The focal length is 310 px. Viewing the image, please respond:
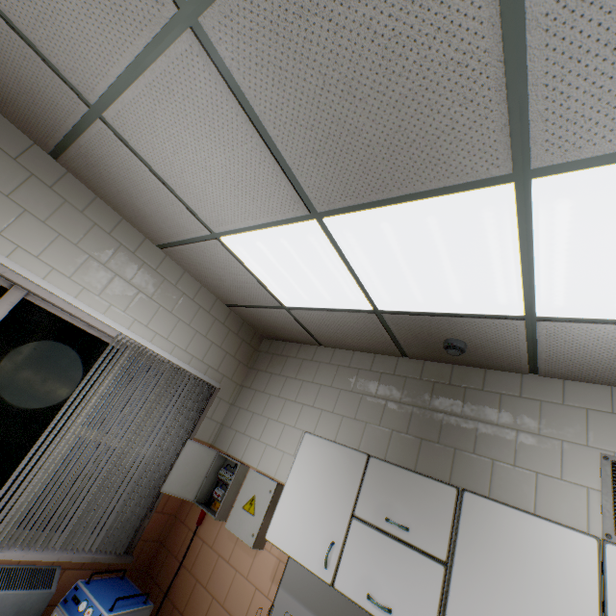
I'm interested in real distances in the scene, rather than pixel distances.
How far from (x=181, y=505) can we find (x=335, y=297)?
112 inches

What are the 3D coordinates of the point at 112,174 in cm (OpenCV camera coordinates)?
(-145, -98, 227)

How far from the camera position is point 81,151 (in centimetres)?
218

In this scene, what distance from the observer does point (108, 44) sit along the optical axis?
140 centimetres

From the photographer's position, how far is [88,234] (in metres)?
2.62

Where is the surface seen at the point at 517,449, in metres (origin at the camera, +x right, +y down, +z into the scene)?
(1.47, 0.99, 2.16)

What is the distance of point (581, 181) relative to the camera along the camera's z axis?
3.69ft

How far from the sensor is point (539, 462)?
2059 millimetres

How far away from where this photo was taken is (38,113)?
6.56 ft

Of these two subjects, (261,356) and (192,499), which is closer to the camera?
(192,499)

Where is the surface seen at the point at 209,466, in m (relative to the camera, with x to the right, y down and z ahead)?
(-1.04, 1.67, 3.24)

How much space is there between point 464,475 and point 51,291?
11.0 feet

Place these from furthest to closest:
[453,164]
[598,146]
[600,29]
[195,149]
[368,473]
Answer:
[368,473], [195,149], [453,164], [598,146], [600,29]

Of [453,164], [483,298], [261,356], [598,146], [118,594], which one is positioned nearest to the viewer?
[598,146]

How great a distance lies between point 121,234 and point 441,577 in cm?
343

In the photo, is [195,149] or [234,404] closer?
[195,149]

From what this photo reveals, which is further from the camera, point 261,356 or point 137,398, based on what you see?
point 261,356

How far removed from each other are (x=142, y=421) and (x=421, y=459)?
2499mm

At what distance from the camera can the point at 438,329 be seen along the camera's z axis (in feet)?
7.67

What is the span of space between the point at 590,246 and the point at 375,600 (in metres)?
2.13

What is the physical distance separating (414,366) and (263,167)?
219 cm

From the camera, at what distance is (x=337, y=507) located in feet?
6.99

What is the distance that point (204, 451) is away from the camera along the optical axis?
3236 mm
